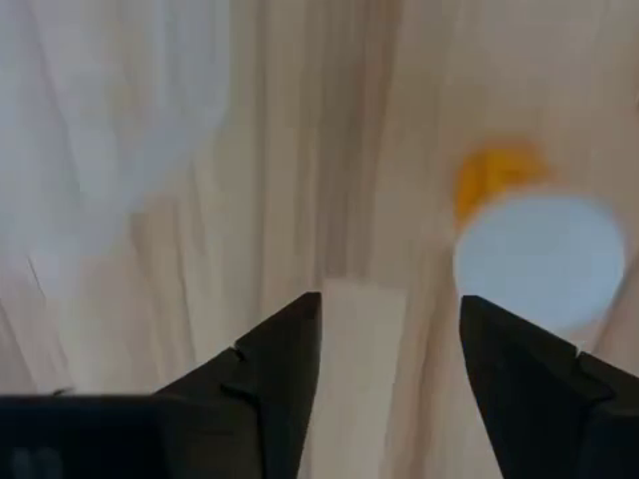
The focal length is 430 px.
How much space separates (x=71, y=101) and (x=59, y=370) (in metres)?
0.17

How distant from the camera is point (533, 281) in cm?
11.7

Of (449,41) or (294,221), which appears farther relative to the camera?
(294,221)

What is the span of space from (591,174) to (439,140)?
0.06 meters

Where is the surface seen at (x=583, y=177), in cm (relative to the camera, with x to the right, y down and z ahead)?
(10.7, -2.5, 16.5)

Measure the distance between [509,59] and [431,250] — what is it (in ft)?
0.28

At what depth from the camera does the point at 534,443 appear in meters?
0.07

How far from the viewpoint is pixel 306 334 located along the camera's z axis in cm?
8.5

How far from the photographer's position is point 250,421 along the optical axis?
56 millimetres

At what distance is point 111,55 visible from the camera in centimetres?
18.4

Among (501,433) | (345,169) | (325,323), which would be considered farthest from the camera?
(325,323)

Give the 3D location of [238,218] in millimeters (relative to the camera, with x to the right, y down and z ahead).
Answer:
(-37, -10, 206)

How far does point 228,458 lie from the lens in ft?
0.16

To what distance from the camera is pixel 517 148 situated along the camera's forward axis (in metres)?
0.17

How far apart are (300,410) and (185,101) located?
0.481 ft

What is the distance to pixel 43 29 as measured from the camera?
0.18 m

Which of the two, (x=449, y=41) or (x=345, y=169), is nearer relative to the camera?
(x=449, y=41)
